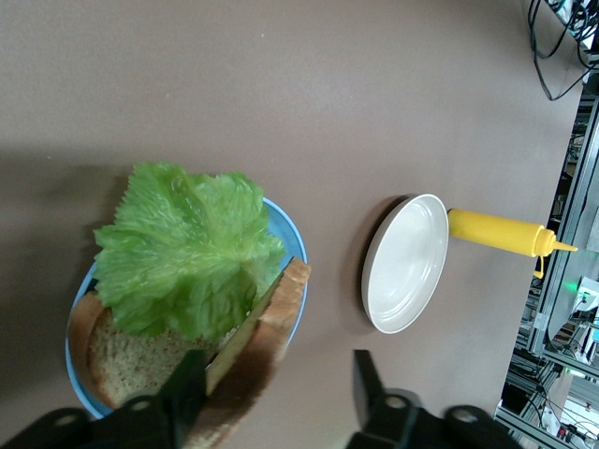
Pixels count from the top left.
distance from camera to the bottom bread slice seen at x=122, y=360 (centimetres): 23
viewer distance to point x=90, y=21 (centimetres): 21
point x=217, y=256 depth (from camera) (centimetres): 25
